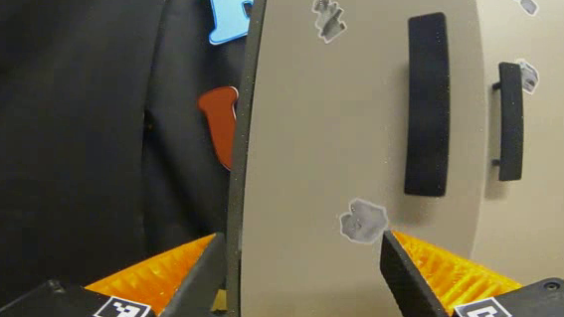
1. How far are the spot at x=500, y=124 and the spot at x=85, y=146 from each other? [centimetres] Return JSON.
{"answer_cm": 84.8}
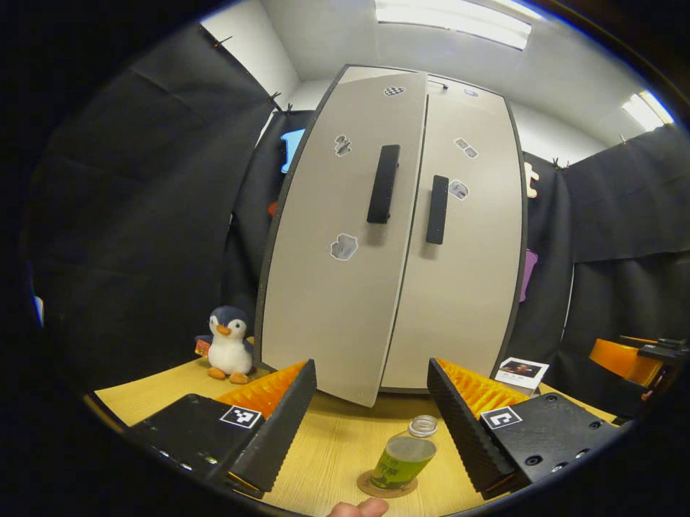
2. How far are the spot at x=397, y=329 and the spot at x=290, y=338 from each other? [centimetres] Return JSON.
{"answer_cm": 19.9}
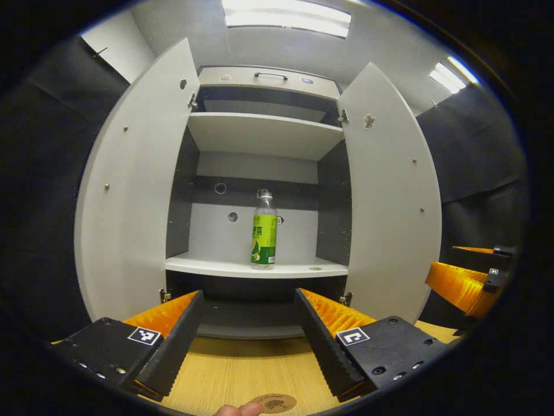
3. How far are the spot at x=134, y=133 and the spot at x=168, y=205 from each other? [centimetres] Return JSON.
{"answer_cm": 21.7}
